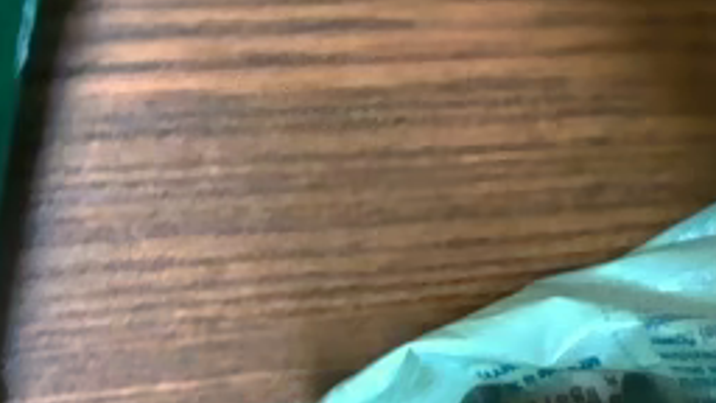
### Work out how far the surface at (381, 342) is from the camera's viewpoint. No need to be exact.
11 centimeters

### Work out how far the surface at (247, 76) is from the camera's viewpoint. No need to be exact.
9 centimeters

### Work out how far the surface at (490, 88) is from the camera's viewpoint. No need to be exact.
10 centimeters

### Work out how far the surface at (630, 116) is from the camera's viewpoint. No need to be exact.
10 centimeters

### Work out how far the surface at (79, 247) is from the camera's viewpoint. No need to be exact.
10 centimeters

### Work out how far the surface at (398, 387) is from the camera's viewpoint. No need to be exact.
10 centimeters

